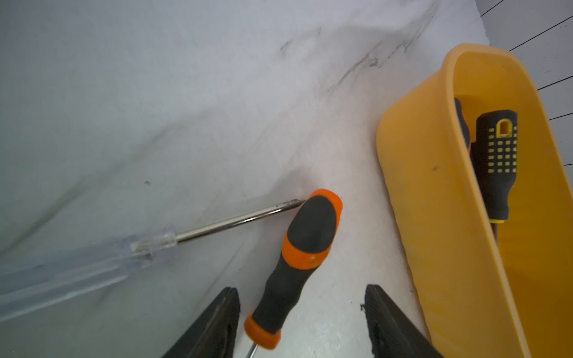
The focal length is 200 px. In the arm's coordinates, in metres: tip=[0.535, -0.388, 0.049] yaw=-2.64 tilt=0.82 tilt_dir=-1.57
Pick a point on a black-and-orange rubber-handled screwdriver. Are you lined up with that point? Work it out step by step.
Black-and-orange rubber-handled screwdriver: pixel (297, 257)
Going straight down, the gripper lands at: (293, 292)
Gap right in the picture: about 0.000 m
Gap up in the picture: about 0.015 m
Picture right, in the arm's axes = (cos(yaw), sin(yaw)) = (cos(-2.64), sin(-2.64)) = (-0.877, -0.481)
Picture up, in the arm's axes = (-sin(yaw), cos(yaw)) = (0.481, -0.877)
Move = gap right * picture right + gap up * picture up = 0.000 * (-0.877, -0.481) + 0.015 * (0.481, -0.877) = (0.007, -0.013) m
Goal = tip + move = (0.535, -0.388) + (0.007, -0.013) = (0.542, -0.401) m
Length of the move = sqrt(0.007^2 + (-0.013)^2) = 0.015 m
Lined up (within 0.02 m)? 0.015 < 0.02, so yes
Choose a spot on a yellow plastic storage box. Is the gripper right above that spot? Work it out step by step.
Yellow plastic storage box: pixel (418, 186)
Going straight down, the gripper lands at: (293, 292)
Gap right in the picture: about 0.082 m
Gap up in the picture: about 0.053 m
Picture right, in the arm's axes = (cos(yaw), sin(yaw)) = (cos(-2.64), sin(-2.64)) = (-0.877, -0.481)
Picture up, in the arm's axes = (-sin(yaw), cos(yaw)) = (0.481, -0.877)
Move = gap right * picture right + gap up * picture up = 0.082 * (-0.877, -0.481) + 0.053 * (0.481, -0.877) = (-0.046, -0.086) m
Goal = tip + move = (0.535, -0.388) + (-0.046, -0.086) = (0.489, -0.474) m
Length of the move = sqrt((-0.046)^2 + (-0.086)^2) = 0.098 m
Lined up (within 0.02 m)? 0.098 >= 0.02, so no
